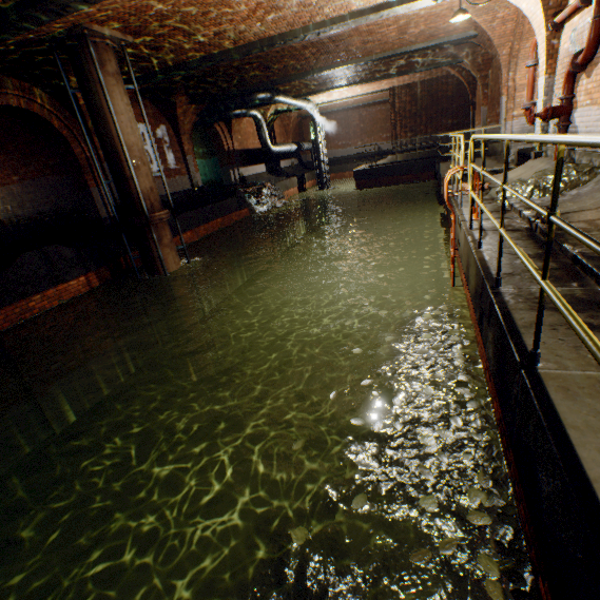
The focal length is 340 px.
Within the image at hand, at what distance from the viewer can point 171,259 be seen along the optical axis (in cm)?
1019

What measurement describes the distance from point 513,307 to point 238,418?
8.65 meters

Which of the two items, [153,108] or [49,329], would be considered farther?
[153,108]

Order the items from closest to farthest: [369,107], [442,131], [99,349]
[99,349] → [442,131] → [369,107]

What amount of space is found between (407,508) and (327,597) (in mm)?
1945

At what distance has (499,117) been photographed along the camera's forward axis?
13437 millimetres

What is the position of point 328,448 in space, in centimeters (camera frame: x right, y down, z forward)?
(71, 362, 824)

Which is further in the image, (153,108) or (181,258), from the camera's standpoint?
(153,108)

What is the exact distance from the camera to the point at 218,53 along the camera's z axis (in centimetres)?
971

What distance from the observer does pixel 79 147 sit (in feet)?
39.5

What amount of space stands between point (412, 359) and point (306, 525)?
220 inches

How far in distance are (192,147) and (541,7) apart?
1500 cm

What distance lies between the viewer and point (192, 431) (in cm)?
961

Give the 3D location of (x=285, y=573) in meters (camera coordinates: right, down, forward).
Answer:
(-0.25, 4.84, 6.03)

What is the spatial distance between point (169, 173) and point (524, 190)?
14929 millimetres

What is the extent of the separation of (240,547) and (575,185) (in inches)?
349

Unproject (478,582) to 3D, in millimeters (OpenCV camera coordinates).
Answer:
(2440, 3856, 4550)

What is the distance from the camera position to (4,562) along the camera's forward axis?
22.3ft

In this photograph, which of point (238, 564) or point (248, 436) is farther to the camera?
point (248, 436)

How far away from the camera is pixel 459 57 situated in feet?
50.6

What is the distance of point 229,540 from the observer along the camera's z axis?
269 inches

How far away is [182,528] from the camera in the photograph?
23.7 ft

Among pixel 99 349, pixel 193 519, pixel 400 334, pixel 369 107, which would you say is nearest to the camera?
pixel 193 519
